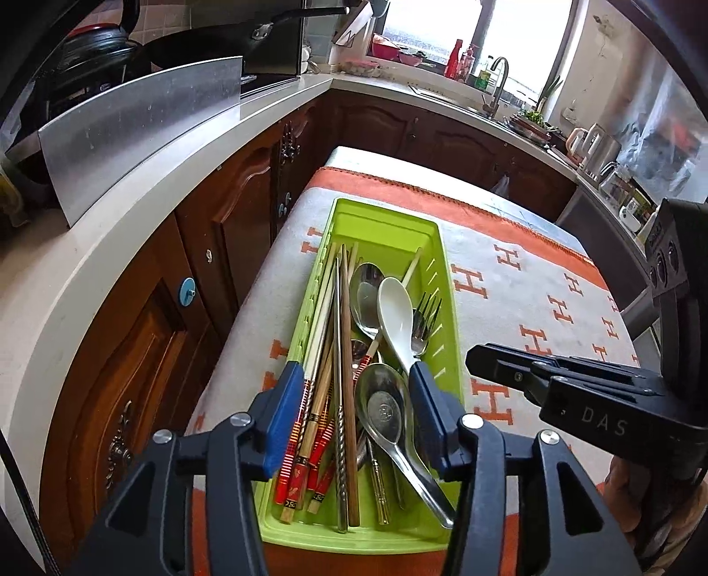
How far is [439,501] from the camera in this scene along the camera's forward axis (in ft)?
0.393

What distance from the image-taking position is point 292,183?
692mm

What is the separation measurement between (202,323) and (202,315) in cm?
1.2

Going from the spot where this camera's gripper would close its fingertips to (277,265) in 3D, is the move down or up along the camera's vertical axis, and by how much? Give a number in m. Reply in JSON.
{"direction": "up", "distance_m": 0.070}

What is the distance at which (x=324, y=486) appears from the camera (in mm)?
146

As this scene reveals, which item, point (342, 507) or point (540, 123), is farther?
point (540, 123)

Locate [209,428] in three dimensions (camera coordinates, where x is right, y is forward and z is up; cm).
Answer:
(-10.2, 15.8, -9.1)

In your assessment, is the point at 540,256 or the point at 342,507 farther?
the point at 540,256

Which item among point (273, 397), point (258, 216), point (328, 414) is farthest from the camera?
point (258, 216)

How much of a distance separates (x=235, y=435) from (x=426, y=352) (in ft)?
0.603

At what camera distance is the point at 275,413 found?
83 mm

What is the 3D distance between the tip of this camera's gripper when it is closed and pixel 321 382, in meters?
0.064

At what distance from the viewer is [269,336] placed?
21.4 cm

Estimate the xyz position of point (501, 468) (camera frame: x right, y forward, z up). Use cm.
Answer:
(4.0, 5.4, -4.5)

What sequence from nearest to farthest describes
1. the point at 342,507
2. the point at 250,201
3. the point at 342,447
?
the point at 342,507
the point at 342,447
the point at 250,201

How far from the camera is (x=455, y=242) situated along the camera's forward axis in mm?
350

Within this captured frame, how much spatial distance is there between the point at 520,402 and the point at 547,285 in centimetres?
22.9

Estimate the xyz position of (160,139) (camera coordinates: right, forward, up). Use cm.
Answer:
(-20.4, 19.8, 17.1)

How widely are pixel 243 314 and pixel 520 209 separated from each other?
0.609 m

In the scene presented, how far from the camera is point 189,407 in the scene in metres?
0.337

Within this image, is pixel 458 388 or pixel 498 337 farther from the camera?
pixel 498 337

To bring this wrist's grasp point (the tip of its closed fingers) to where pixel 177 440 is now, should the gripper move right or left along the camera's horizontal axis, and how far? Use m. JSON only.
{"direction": "left", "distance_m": 0.056}

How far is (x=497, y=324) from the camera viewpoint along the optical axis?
272mm

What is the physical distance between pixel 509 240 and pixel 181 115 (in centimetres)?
50.8

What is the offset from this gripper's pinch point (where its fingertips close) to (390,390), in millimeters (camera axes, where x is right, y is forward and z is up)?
(27, 54, -29)

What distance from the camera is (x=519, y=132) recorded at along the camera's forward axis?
893 millimetres

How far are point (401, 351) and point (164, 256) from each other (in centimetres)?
25.1
